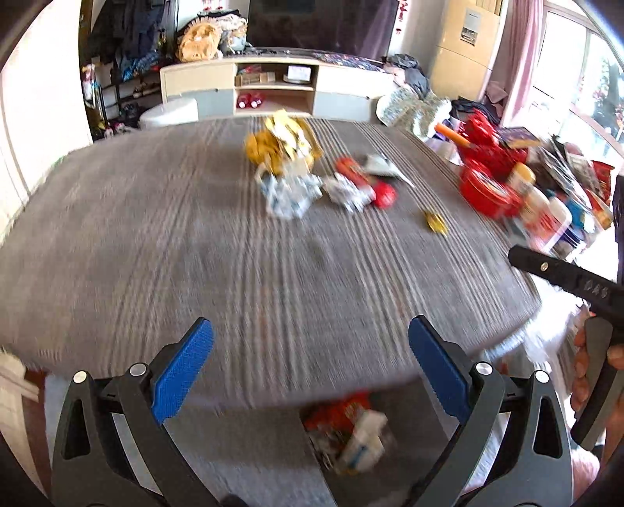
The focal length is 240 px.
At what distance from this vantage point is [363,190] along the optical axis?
0.898 feet

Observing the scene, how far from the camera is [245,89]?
1.269 m

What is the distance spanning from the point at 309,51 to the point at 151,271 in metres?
1.859

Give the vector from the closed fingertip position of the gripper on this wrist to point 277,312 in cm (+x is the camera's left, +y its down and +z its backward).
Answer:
(2.8, 1.5, -6.1)

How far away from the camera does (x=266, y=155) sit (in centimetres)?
27.9

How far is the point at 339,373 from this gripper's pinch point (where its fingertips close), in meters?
0.071

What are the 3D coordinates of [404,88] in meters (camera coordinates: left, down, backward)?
(-0.653, -1.153, -1.325)

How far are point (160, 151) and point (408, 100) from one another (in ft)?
5.351

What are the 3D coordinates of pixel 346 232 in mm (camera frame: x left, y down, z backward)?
(-37, -21, -262)

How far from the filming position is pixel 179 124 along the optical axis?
1.422 ft

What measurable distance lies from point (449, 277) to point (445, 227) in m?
0.088

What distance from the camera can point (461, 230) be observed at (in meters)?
0.301

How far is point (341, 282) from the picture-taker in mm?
219

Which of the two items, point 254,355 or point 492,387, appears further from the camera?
point 254,355

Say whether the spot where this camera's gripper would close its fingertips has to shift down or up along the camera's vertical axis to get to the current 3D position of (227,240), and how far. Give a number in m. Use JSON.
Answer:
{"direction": "up", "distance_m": 0.046}

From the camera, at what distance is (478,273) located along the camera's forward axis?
24.9cm

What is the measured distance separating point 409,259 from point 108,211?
1.288 ft

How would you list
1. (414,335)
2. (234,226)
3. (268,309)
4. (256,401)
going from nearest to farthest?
(414,335) → (256,401) → (268,309) → (234,226)

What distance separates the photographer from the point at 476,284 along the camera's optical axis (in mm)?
238

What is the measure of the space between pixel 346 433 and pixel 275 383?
29.8 centimetres

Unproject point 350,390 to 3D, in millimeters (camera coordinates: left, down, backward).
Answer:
(-29, 105, -158)

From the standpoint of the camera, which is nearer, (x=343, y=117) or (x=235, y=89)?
(x=235, y=89)

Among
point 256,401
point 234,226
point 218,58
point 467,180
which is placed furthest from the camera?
point 218,58

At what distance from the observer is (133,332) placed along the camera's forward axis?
0.510 feet

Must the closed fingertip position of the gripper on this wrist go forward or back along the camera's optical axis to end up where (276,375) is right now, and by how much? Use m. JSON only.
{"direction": "forward", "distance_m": 0.028}

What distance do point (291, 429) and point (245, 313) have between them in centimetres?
39.5

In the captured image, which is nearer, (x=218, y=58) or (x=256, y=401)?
(x=256, y=401)
